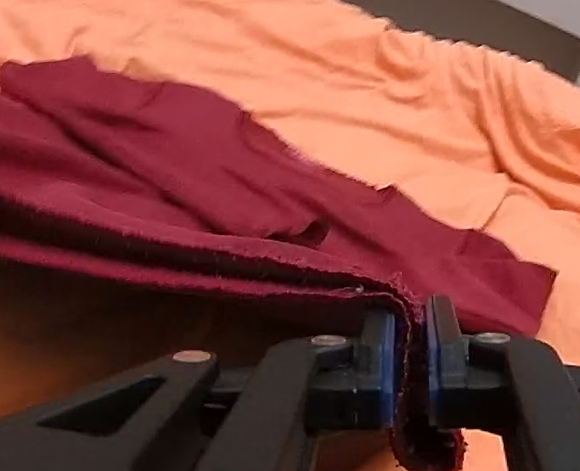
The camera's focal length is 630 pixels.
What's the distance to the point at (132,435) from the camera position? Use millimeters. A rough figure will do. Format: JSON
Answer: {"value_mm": 73}
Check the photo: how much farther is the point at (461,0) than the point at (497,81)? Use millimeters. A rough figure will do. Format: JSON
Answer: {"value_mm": 930}
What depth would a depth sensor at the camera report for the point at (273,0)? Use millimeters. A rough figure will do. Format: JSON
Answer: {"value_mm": 1279}
